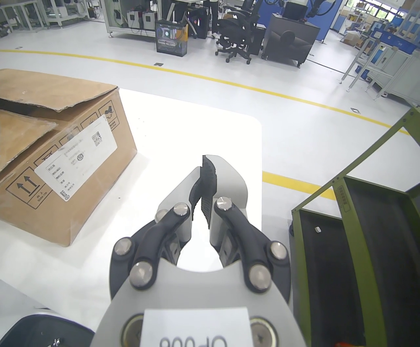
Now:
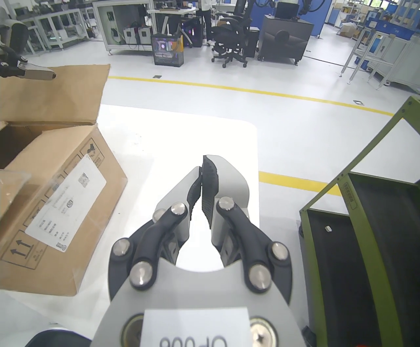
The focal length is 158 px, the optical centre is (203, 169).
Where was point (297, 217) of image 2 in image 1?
[289, 216]
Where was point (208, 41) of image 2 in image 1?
[213, 34]
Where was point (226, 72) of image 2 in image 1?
[229, 67]
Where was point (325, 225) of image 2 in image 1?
[315, 226]
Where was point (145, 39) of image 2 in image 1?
[149, 24]
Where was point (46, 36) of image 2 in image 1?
[45, 12]
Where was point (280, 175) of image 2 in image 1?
[275, 174]
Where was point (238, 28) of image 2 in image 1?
[245, 24]
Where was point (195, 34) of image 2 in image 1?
[200, 24]
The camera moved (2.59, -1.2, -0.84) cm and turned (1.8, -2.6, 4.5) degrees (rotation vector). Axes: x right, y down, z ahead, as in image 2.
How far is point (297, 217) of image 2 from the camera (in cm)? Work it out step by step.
In image 1: (289, 216)
Lens distortion: small
Without the rotation = (289, 216) rotated by (-1.8, 2.6, -4.5) degrees = (303, 215)
Parallax in x = 303 - 297 = 6 px, too small to triangulate
Depth: about 99.9 cm
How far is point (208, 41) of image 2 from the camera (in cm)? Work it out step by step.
In image 1: (213, 34)
Lens distortion: too large to triangulate
Depth: about 372.7 cm
